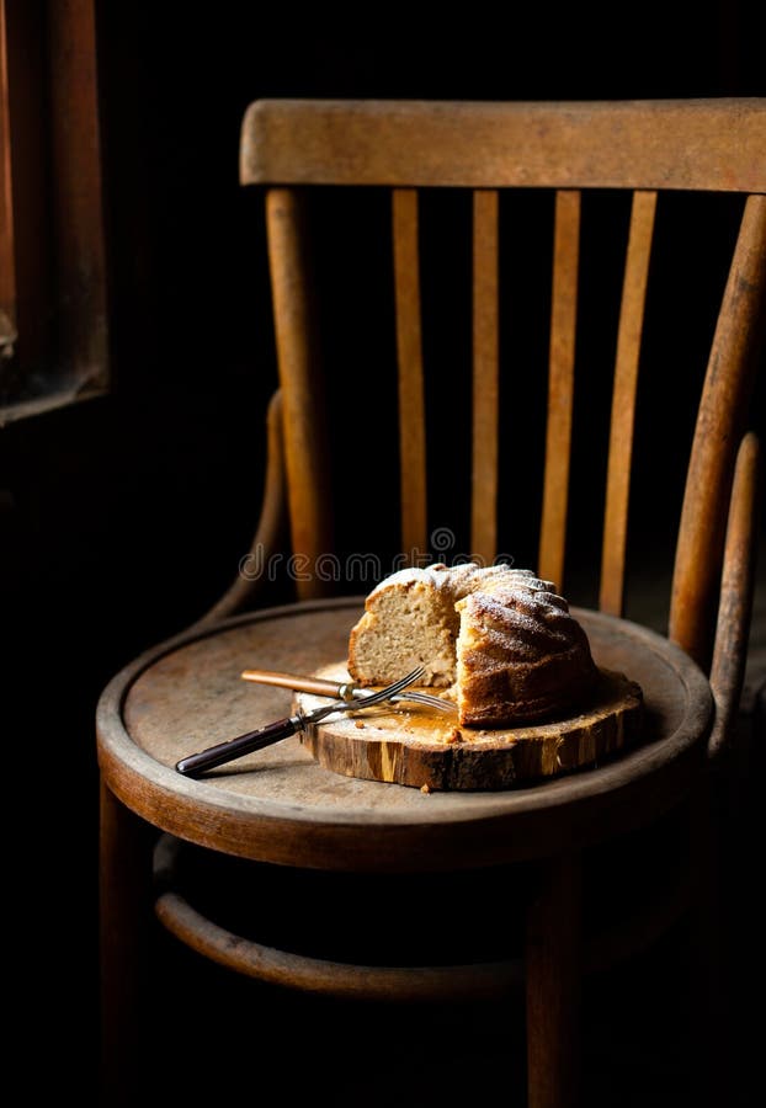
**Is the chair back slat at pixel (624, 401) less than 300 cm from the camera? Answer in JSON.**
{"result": true}

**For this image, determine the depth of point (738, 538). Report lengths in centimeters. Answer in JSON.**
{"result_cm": 154}

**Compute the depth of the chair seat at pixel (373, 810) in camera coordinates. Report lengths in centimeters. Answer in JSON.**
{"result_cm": 122}

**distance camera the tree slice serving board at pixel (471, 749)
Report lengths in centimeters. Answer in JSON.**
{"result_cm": 124}

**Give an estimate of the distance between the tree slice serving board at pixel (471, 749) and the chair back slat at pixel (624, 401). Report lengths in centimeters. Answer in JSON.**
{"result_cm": 47}

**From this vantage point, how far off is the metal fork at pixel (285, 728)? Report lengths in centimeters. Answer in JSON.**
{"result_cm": 131}

